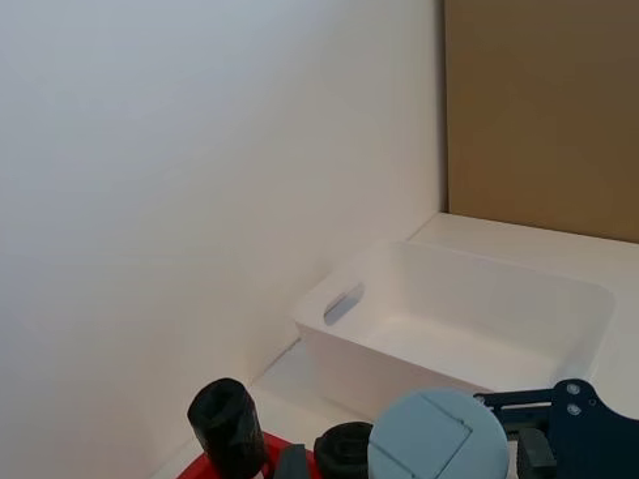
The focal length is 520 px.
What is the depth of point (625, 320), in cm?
67.0
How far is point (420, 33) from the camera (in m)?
0.808
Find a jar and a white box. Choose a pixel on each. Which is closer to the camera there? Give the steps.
Jar: at (437, 458), depth ≈ 17.2 cm
White box: at (408, 317), depth ≈ 68.8 cm
Compare the depths: 17.2 < 68.8
Closer: jar
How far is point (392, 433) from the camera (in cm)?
18.1
